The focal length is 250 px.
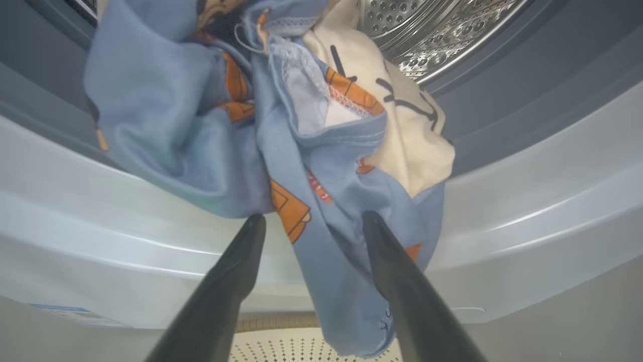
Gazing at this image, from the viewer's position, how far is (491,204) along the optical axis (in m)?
0.152

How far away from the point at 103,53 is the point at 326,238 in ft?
0.306

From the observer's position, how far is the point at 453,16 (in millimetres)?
348

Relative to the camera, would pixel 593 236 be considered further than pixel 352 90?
Yes

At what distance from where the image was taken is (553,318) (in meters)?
0.387

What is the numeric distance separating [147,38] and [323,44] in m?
0.077

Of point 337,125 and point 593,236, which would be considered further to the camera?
point 593,236

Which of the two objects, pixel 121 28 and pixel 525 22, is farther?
pixel 525 22

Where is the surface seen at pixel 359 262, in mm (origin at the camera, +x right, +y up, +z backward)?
(15, -36, -101)

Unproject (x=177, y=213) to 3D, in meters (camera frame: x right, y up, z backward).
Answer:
(-0.090, -0.025, -0.153)

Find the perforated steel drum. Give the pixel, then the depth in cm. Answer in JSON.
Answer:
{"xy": [442, 34], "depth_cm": 35.3}

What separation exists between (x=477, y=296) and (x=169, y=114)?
1.021 feet

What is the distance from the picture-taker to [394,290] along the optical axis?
0.071 metres

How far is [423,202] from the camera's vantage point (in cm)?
11.5

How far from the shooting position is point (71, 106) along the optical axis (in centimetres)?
10.1

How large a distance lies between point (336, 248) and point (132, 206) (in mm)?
130

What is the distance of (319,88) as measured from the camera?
0.346 ft

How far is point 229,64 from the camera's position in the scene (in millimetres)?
94
